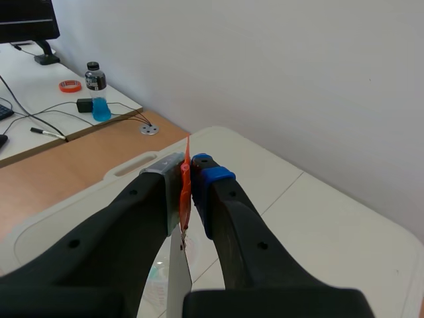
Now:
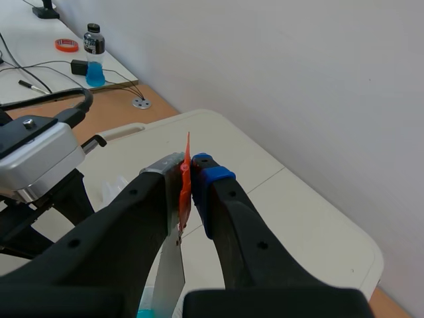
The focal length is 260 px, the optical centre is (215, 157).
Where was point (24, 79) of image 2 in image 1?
[35, 125]
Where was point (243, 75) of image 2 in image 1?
[245, 86]
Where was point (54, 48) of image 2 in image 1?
[59, 91]
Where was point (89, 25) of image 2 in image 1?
[88, 64]
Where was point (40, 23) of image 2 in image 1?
[42, 70]
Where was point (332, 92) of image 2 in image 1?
[339, 88]
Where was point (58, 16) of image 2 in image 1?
[59, 60]
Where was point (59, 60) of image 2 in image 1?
[65, 102]
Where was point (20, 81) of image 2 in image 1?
[31, 129]
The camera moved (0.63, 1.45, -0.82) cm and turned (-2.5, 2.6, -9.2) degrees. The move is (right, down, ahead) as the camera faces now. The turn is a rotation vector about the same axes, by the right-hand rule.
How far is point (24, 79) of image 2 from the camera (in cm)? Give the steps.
Match in image 1: (35, 125)
Lens distortion: too large to triangulate
Estimated depth ≈ 91.7 cm
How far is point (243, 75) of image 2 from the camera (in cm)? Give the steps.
Match in image 1: (245, 86)
Lens distortion: small
Corrected for the turn = (245, 86) rotated by (2.5, -2.6, 9.2) degrees = (245, 79)
Disparity in y = 79 - 75 = 4 px, too small to triangulate
Estimated depth ≈ 77.1 cm
